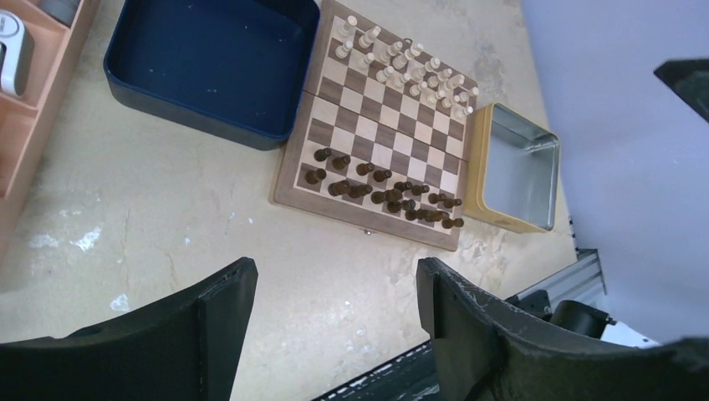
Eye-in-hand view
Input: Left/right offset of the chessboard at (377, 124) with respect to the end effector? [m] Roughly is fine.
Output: 0.03 meters to the right to line up with the chessboard at (377, 124).
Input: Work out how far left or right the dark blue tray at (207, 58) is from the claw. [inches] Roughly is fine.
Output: Around 7 inches to the left.
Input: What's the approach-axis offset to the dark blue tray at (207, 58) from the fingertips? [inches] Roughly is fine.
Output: 13 inches along the approach axis.
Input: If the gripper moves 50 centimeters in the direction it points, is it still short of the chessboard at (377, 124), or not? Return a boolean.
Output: false
